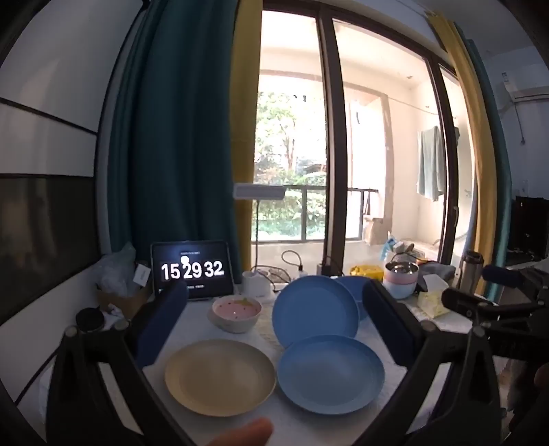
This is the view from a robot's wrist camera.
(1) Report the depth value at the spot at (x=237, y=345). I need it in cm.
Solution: 37.3 centimetres
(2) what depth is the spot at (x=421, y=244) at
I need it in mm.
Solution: 2091 millimetres
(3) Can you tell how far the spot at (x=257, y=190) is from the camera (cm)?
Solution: 59.1 centimetres
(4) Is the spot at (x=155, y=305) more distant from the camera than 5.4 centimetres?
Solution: Yep
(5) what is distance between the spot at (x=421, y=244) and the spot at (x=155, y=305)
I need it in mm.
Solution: 2753 millimetres
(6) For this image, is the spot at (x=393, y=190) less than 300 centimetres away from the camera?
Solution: Yep
